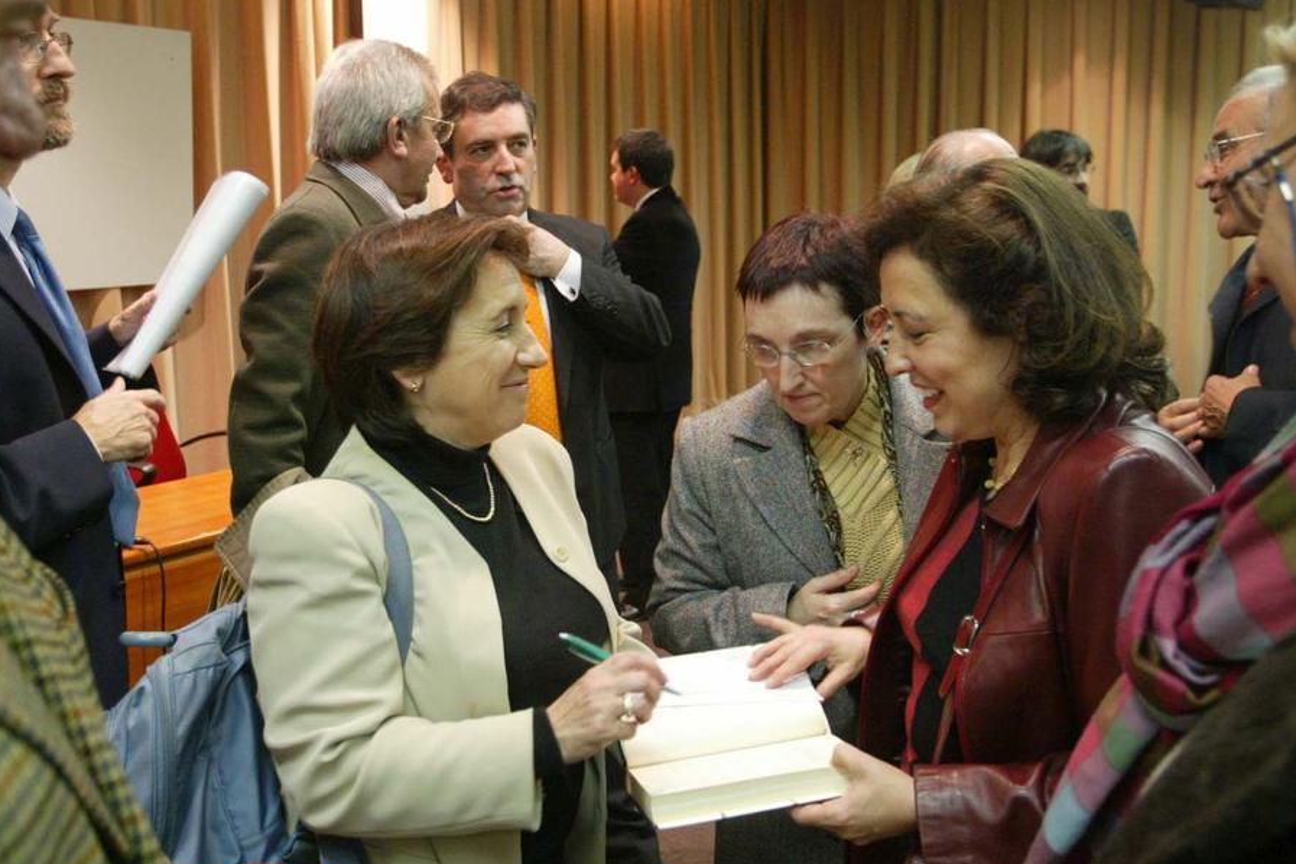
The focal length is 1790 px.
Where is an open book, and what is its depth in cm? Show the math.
Pixel: (730, 744)
Endpoints: (624, 753), (837, 739)
Apparent size = √((837 − 624)² + (753 − 739)²) = 213 px
Physical size ≈ 22.9 cm
Distance = focal length × physical size ÷ apparent size = 1790 × 22.9 ÷ 213 = 192.4 cm
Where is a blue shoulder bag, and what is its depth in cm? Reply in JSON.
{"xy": [226, 743], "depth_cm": 193.9}
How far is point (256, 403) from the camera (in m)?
2.735
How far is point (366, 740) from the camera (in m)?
1.871
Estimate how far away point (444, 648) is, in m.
1.944
